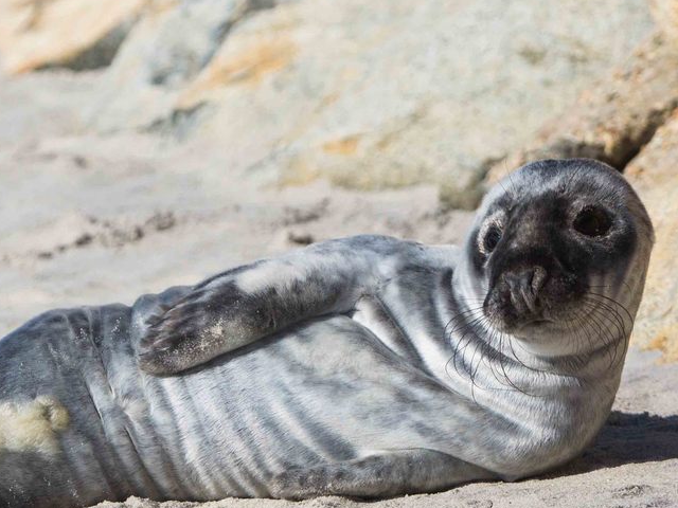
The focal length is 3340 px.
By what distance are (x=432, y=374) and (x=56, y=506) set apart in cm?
93

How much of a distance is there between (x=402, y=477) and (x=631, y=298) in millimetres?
824

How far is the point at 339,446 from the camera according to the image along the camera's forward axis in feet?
25.0

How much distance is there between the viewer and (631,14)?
13810mm

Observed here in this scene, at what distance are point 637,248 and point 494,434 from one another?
1.80 feet

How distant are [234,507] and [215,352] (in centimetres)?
40

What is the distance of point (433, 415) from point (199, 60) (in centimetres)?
976

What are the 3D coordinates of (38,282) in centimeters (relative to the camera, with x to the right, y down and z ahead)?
(-109, 10, 1207)

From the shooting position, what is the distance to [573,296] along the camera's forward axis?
7264 millimetres

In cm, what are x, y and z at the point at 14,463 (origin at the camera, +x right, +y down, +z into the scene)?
(-74, 48, 763)

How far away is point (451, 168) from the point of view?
44.0ft

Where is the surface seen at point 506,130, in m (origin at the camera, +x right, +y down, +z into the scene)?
(0.68, -0.50, 13.50)

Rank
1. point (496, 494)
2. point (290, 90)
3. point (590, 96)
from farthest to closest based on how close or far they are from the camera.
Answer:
point (290, 90)
point (590, 96)
point (496, 494)

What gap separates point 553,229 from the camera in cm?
739

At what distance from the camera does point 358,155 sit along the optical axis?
555 inches

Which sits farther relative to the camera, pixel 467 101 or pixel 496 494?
pixel 467 101

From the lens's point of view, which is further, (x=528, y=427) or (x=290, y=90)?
(x=290, y=90)

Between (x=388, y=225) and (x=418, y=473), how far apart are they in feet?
17.8

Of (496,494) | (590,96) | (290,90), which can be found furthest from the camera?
(290,90)

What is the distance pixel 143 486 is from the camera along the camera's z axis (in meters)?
7.77

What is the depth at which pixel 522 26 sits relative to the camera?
14094 mm

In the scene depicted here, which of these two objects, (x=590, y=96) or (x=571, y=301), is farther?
(x=590, y=96)

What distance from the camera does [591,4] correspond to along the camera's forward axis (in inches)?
550
